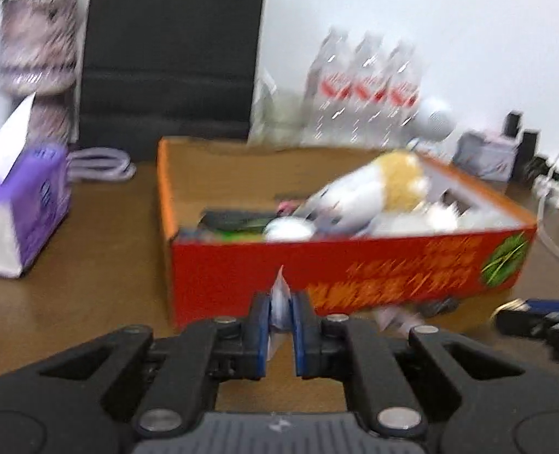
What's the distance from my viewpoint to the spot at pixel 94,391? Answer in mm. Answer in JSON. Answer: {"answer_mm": 66}
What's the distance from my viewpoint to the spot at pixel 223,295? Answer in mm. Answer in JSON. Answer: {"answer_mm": 257}
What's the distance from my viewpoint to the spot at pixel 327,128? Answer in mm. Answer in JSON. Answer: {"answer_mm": 677}
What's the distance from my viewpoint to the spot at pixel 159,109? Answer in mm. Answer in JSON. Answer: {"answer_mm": 542}
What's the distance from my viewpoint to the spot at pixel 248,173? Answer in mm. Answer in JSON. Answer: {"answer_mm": 466}
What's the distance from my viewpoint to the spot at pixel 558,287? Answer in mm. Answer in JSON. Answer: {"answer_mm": 373}
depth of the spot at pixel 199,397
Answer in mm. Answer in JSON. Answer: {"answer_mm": 68}
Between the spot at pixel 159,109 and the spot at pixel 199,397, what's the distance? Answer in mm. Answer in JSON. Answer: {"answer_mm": 536}
